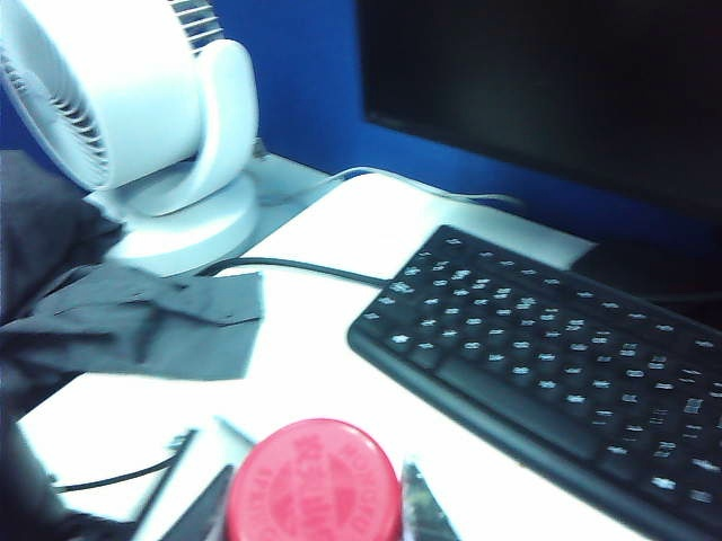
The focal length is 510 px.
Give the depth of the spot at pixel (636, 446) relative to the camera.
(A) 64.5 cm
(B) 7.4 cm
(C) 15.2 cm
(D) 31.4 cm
D
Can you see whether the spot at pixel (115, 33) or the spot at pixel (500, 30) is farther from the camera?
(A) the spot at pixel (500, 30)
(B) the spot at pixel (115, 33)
B
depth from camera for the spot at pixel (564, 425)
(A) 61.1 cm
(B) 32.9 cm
B
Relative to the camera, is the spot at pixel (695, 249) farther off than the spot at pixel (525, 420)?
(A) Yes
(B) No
A
